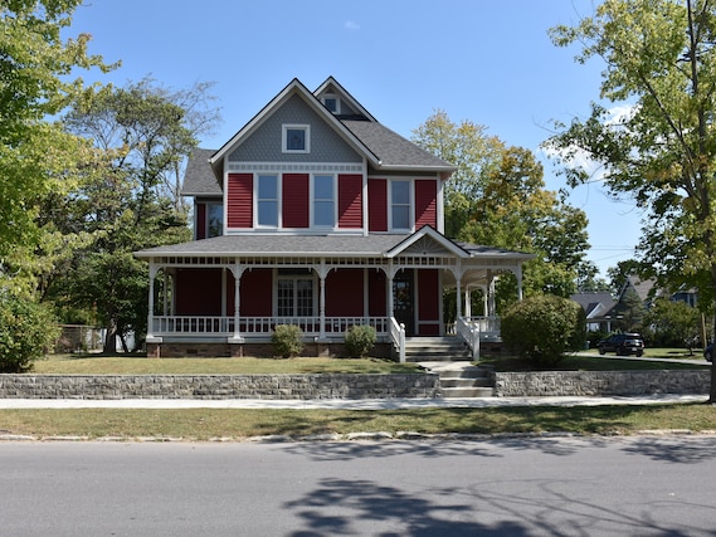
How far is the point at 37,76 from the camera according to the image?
37.3ft

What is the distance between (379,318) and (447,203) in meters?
23.9

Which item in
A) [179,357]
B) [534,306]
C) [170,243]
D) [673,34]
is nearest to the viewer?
[673,34]

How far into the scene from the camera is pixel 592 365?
2001cm

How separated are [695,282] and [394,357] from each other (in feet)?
34.0

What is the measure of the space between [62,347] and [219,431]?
20855mm

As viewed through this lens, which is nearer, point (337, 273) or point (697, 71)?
point (697, 71)

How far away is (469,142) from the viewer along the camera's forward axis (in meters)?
47.5

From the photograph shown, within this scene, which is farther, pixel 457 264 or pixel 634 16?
pixel 457 264

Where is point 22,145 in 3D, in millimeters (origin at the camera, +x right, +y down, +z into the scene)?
(-6267, -2301, 11334)

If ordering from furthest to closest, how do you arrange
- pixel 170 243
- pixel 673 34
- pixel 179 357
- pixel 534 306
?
pixel 170 243 > pixel 179 357 > pixel 534 306 > pixel 673 34

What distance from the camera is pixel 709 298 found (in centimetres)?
2144

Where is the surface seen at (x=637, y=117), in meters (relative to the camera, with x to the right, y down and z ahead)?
(6.67, -3.61, 14.96)

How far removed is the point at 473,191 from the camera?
46.9m

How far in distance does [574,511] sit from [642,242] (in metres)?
21.4

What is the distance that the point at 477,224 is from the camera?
36.5m

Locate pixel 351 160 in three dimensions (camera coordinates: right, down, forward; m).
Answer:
(-0.25, -4.22, 24.07)

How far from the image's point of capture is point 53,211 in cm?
2899

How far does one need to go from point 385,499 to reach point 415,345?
46.1 ft

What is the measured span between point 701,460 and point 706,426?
129 inches

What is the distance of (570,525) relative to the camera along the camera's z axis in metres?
5.90

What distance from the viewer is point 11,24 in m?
11.4

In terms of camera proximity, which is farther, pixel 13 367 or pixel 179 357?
pixel 179 357
